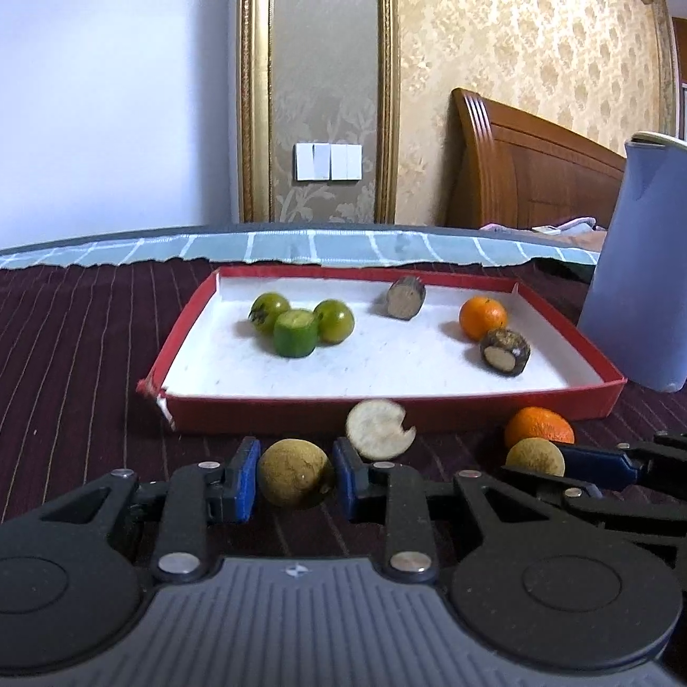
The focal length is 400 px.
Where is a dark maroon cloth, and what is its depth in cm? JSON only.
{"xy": [9, 380], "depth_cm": 26.6}
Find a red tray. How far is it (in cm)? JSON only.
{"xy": [458, 415], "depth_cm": 21.3}
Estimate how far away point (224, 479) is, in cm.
10.9
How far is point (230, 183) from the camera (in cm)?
88.2
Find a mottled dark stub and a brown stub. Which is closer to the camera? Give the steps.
Mottled dark stub: at (504, 352), depth ~ 26.7 cm
Brown stub: at (406, 298), depth ~ 34.0 cm
Depths: 26.7 < 34.0
Closer to the camera: mottled dark stub
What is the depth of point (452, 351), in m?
0.30
